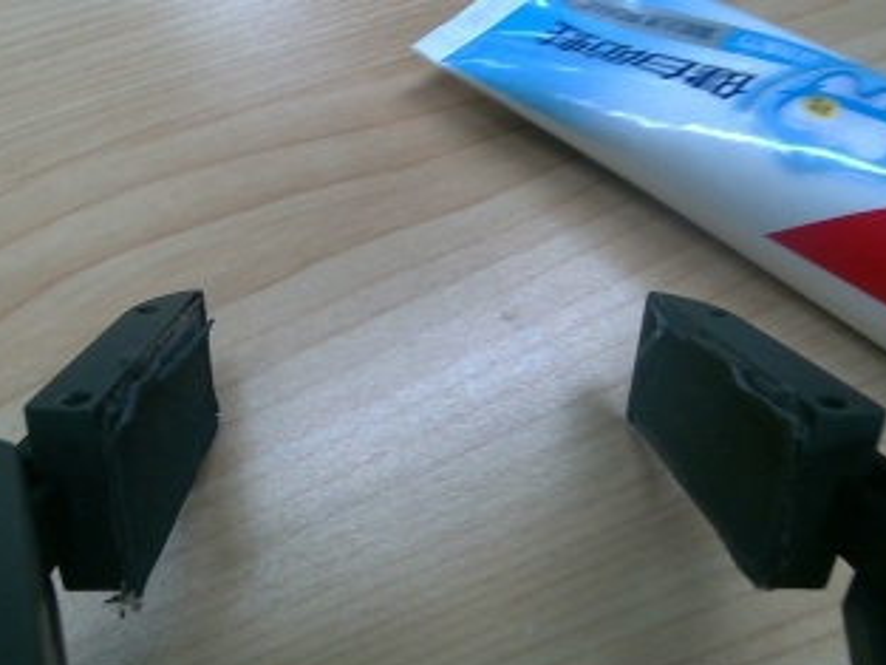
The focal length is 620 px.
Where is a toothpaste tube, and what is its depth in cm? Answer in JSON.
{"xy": [816, 162], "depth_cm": 10.0}
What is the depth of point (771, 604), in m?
0.10
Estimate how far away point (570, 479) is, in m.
0.10
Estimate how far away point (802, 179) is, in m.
0.10
